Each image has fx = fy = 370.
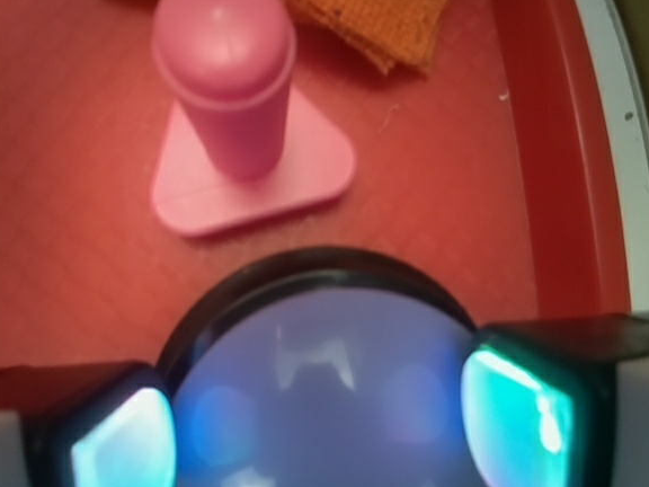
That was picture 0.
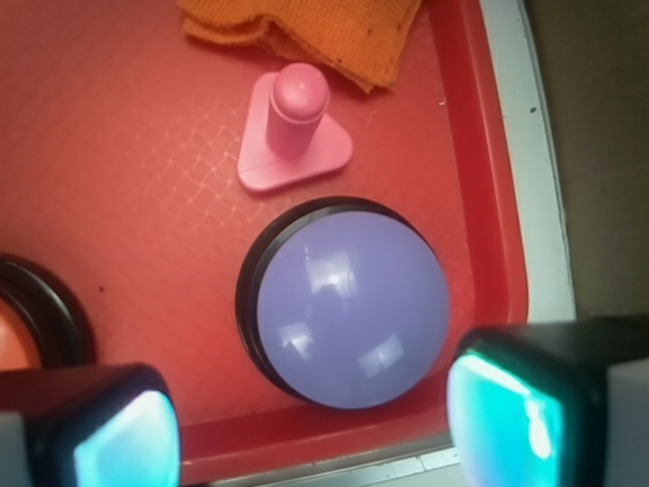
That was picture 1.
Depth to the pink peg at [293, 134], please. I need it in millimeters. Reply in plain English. Somewhere near 123 mm.
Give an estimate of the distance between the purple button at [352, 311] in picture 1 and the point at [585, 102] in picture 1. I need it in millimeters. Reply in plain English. That's roughly 155 mm.
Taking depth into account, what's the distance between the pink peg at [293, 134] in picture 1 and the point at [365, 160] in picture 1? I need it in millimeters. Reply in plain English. Somewhere around 56 mm.
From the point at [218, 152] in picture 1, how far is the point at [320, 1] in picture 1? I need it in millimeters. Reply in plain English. 73 mm
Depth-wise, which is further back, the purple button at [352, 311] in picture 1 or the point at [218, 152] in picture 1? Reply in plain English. The farther one is the point at [218, 152] in picture 1.
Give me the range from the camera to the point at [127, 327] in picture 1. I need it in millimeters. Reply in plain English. Estimated at 152 mm.
